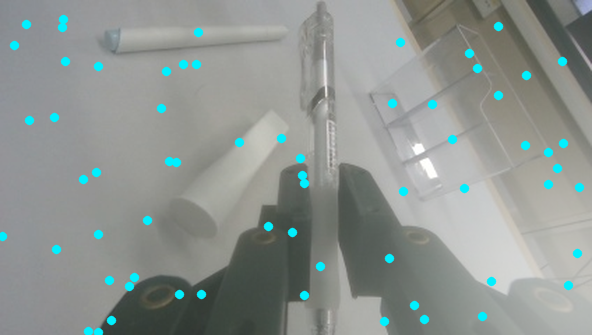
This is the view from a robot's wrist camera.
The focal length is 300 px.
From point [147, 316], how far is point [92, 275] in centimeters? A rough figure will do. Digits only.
10
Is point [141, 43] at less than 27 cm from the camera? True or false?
true
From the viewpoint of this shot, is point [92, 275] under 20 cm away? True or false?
true
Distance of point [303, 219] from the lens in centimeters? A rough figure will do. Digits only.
7
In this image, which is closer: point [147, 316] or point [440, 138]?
point [147, 316]
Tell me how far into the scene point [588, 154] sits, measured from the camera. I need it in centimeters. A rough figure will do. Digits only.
125
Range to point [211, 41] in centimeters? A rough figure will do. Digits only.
21
